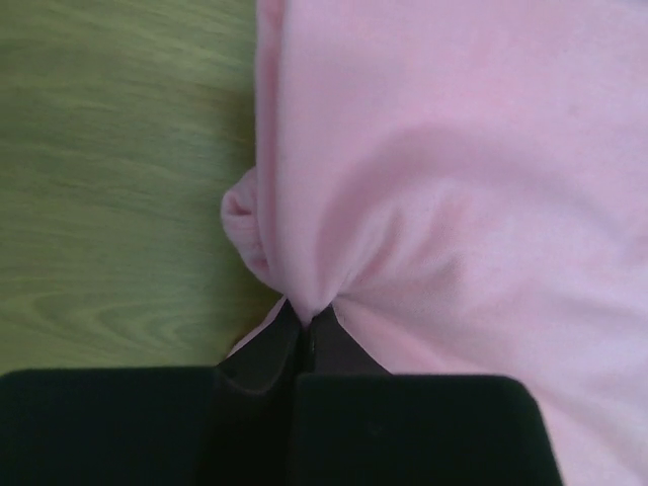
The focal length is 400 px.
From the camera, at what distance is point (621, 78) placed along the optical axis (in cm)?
14.7

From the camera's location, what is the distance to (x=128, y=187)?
0.452ft

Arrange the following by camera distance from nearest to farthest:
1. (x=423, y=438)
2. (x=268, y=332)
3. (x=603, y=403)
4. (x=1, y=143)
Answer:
(x=423, y=438)
(x=268, y=332)
(x=1, y=143)
(x=603, y=403)

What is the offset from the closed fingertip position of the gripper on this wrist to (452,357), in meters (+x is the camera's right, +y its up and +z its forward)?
(0.057, -0.029, 0.012)

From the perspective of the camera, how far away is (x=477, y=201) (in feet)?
0.477

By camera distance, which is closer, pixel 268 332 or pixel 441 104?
pixel 268 332

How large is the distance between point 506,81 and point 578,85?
0.029m

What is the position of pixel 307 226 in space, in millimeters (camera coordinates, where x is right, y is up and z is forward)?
(-7, 7, 133)

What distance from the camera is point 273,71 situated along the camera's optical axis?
4.99 inches

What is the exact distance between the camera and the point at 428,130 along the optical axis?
0.455 feet

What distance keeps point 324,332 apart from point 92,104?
10.7 cm

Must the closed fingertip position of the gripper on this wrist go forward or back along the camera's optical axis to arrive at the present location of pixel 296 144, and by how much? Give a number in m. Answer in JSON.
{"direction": "back", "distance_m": 0.019}

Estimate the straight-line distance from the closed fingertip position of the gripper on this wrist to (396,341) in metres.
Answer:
0.039

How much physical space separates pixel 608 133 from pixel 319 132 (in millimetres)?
113

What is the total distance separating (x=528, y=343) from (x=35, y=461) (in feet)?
0.568

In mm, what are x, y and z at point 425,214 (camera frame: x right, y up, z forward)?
(35, 12, 140)

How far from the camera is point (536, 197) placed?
0.151 meters

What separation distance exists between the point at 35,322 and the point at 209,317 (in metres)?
0.063

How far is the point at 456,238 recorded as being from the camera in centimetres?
14.5

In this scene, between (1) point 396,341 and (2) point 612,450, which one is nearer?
(1) point 396,341

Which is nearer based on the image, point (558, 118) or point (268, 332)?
point (268, 332)

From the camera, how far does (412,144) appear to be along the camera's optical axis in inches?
5.45

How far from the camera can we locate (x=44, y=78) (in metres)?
0.125

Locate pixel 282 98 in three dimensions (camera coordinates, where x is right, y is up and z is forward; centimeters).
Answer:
(-1.4, 4.8, 12.7)

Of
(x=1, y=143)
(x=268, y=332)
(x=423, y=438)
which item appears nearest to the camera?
(x=423, y=438)

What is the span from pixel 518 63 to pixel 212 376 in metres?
0.152

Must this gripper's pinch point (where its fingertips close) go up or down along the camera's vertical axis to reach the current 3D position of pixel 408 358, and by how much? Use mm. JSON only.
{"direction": "down", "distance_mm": 28}
